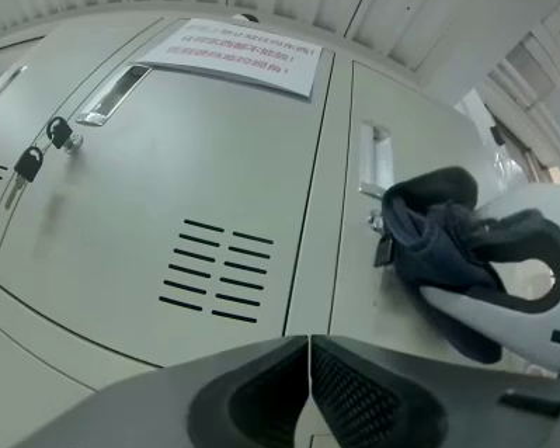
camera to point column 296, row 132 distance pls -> I'd say 19.2 cm.
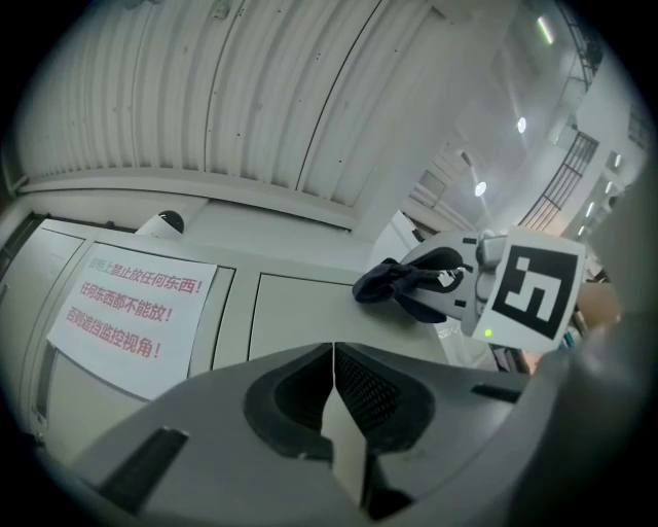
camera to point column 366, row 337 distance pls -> I'd say 17.9 cm.
